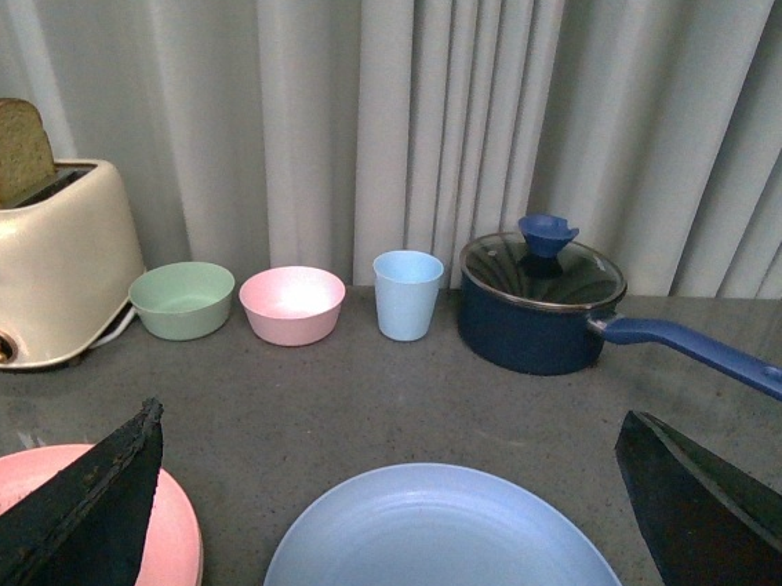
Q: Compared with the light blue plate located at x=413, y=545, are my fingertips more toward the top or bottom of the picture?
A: The fingertips are nearer the top of the picture than the light blue plate located at x=413, y=545.
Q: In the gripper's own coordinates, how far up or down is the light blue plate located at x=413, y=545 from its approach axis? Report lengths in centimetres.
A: Move 27 centimetres down.
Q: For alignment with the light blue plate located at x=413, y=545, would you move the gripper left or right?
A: right
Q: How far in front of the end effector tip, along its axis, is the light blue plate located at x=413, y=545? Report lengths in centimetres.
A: Roughly 17 centimetres ahead of the tips.
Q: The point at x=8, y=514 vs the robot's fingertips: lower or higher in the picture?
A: The point at x=8, y=514 is lower in the picture.
